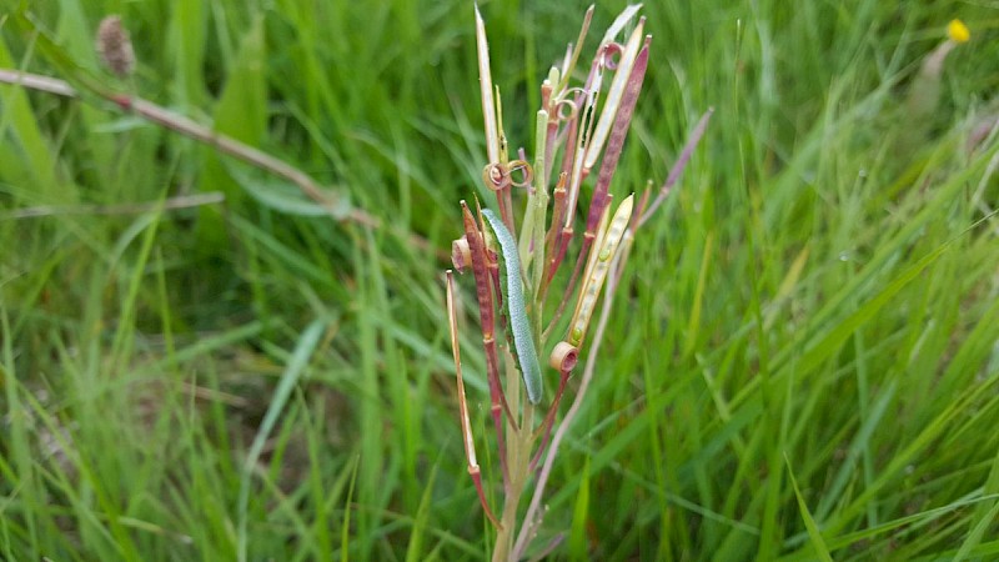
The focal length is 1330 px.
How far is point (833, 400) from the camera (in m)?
0.290
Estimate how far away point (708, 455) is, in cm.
26.7
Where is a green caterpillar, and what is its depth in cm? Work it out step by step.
Position in the image: (517, 309)
Opposite edges: (487, 209), (537, 401)
Apparent size = √((537 - 487)² + (401 - 209)²) = 198 px
Physical size ≈ 2.9 cm
Distance = focal length · physical size / apparent size = 1330 · 2.9 / 198 = 19.5 cm
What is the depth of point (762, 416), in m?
0.270
